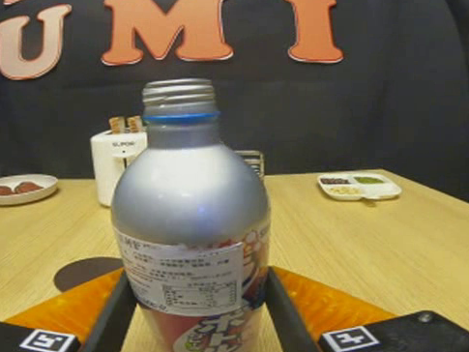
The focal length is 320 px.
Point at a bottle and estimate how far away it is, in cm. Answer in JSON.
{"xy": [192, 216], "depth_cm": 10.3}
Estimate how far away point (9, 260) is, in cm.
32.8
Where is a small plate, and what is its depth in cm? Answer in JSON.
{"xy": [15, 199], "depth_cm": 55.7}
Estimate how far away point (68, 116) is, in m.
0.931
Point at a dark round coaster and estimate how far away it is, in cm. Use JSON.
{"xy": [85, 269], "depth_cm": 31.5}
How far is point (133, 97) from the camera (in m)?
0.905
